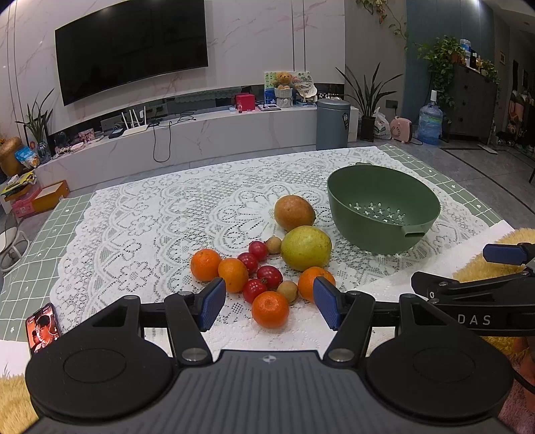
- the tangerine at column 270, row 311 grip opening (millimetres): 42
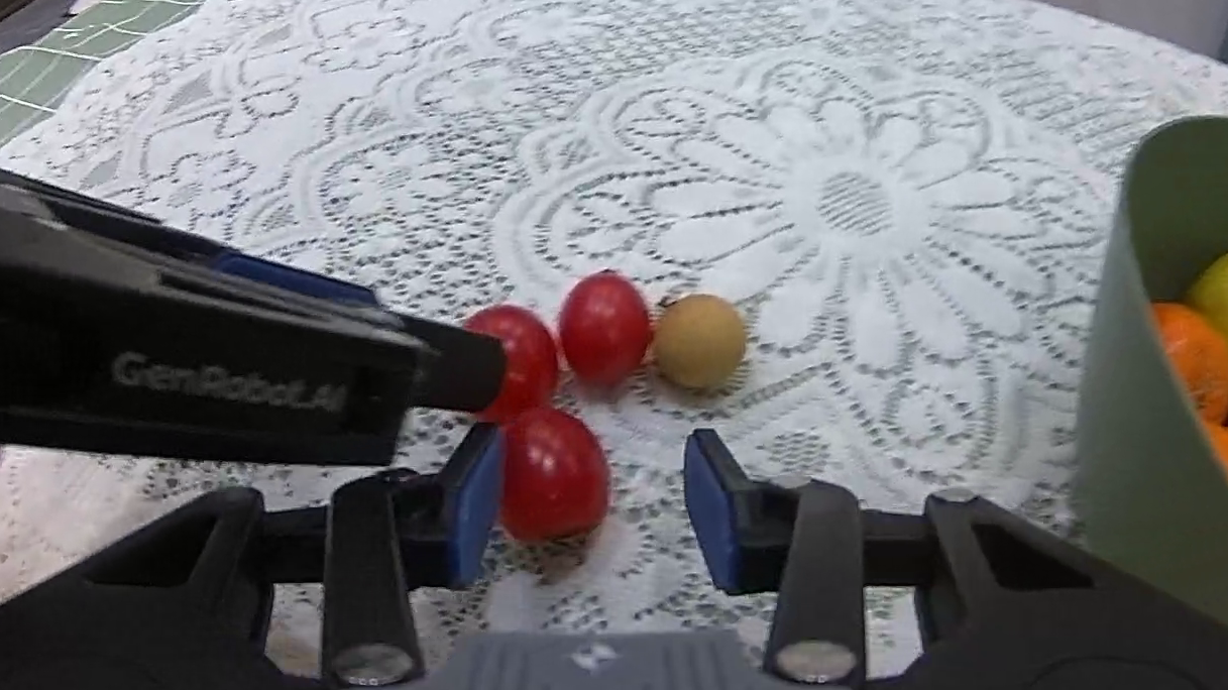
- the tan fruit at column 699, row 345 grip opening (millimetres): 25
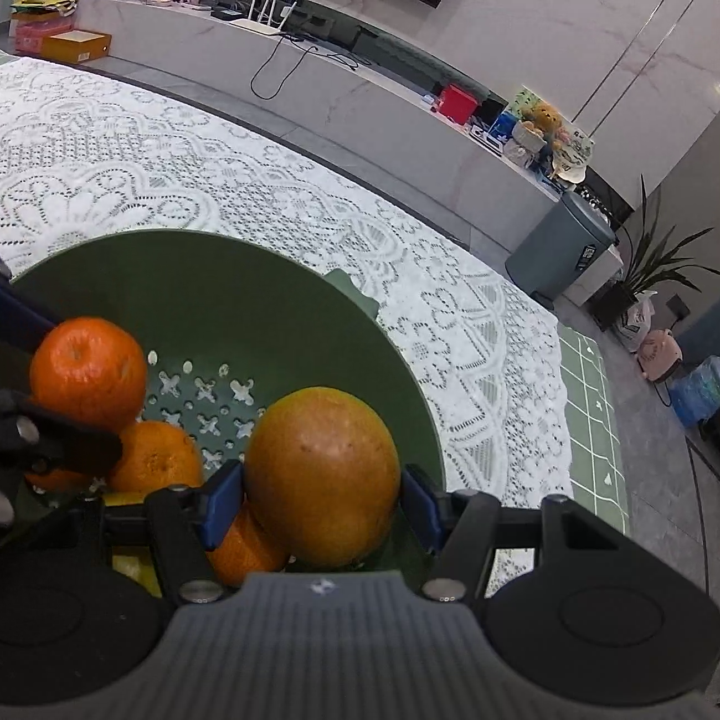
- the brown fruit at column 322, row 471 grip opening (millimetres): 50
